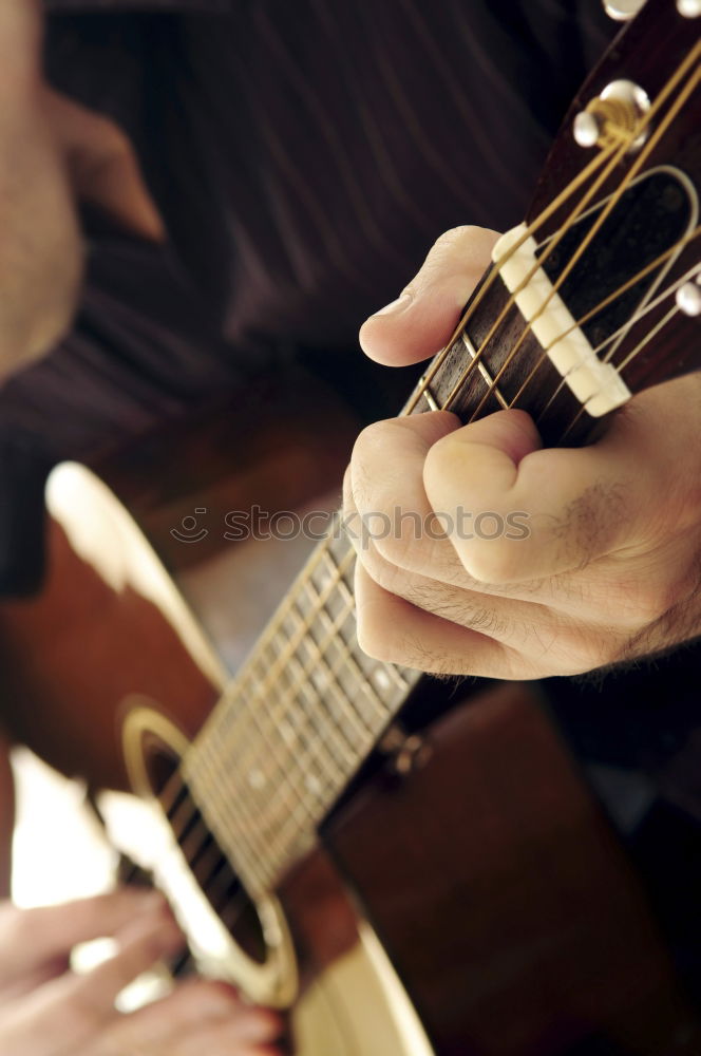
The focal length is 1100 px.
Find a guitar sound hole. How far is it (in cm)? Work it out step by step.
Pixel: (210, 864)
Opposite edges: (157, 765), (263, 963)
Apparent span = √((263 − 157)² + (963 − 765)²) = 225 px
Physical span ≈ 10.3 cm
Depth = focal length × physical span ÷ apparent span = 1100 × 10.3 ÷ 225 = 50.4 cm
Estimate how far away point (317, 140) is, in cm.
47.9
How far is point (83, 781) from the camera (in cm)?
59.7
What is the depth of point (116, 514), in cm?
51.8
